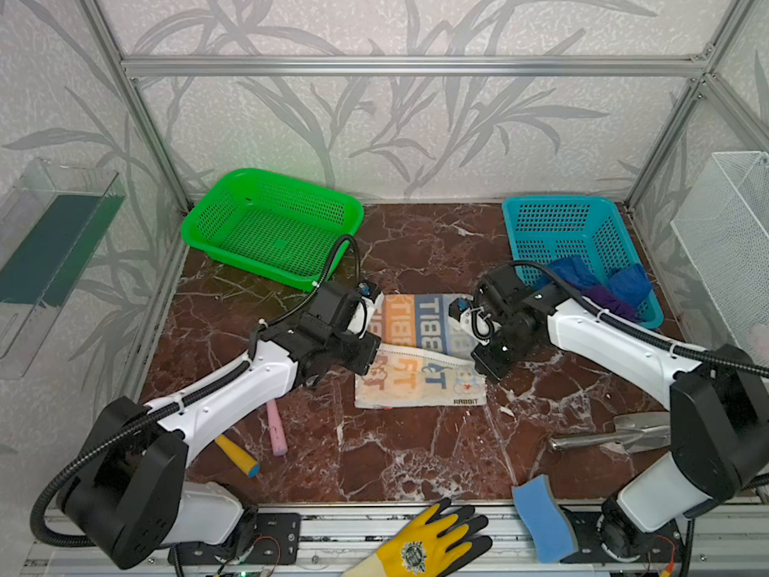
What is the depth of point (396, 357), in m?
0.89
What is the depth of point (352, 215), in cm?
110.4
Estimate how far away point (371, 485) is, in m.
0.81
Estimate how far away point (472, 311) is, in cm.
80.5
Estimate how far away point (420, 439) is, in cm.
86.2
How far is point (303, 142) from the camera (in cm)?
113.9
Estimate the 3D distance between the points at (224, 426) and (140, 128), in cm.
80.0
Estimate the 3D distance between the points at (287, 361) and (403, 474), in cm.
37.9
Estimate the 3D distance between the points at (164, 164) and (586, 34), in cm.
98.6
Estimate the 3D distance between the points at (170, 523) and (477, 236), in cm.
88.9
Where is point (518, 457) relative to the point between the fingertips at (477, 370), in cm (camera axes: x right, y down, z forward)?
6.5, 14.4, -3.6
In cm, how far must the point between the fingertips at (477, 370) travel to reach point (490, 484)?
19.0
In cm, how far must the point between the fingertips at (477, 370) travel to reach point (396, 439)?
19.4
